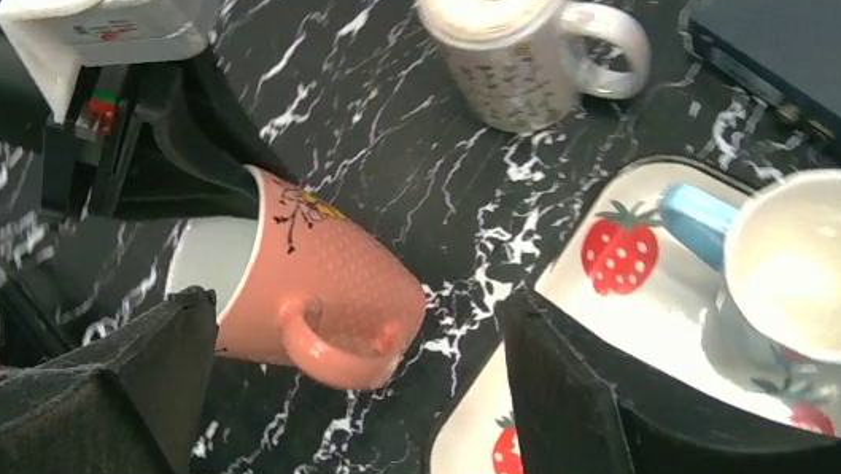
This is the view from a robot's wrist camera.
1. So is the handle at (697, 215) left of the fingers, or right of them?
Right
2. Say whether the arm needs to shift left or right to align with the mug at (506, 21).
Right
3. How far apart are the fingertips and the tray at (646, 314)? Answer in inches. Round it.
12 in
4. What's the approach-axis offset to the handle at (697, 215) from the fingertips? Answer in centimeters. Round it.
12 cm
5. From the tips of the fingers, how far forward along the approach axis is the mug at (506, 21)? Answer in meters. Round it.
0.24 m
